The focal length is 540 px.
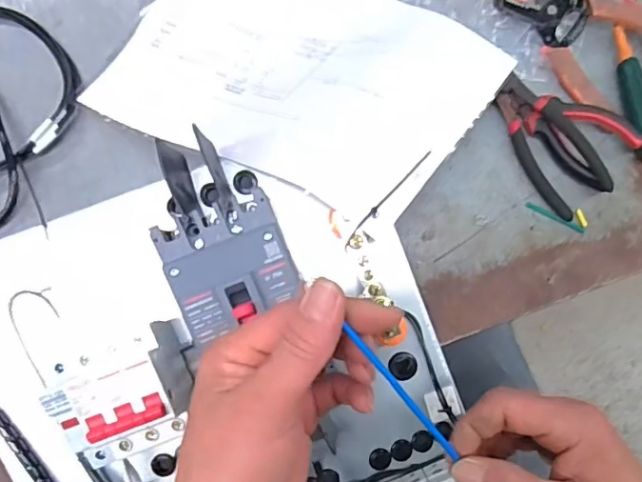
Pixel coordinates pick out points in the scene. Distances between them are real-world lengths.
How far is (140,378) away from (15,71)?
31.3 centimetres

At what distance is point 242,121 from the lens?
0.45 metres

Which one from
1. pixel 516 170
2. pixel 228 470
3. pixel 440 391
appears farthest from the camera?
pixel 516 170

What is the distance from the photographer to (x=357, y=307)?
0.26m

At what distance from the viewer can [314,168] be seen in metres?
0.41

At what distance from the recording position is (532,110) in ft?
1.46

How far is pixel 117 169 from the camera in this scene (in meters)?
0.50

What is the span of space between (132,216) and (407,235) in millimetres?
210

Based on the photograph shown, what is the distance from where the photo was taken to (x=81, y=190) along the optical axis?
1.599ft

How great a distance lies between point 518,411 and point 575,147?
0.25 m

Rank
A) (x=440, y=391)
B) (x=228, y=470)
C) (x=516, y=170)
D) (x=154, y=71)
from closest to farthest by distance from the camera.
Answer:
1. (x=228, y=470)
2. (x=440, y=391)
3. (x=516, y=170)
4. (x=154, y=71)

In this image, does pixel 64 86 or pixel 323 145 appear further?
pixel 64 86

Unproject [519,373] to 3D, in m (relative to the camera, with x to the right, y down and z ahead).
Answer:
(0.205, 0.136, 0.513)

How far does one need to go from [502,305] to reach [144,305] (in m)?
0.28

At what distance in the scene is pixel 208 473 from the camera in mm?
232

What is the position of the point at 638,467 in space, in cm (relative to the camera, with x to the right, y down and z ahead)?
(17.5, 12.4, 25.8)

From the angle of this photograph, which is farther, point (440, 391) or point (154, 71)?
point (154, 71)

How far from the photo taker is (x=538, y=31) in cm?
47.5

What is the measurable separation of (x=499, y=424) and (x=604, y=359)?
2.777ft

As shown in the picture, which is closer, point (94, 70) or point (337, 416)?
point (337, 416)

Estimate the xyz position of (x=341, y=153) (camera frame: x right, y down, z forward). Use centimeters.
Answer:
(1.9, -5.9, 40.7)

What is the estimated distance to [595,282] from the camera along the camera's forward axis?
41.3 cm

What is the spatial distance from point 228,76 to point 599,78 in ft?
1.03
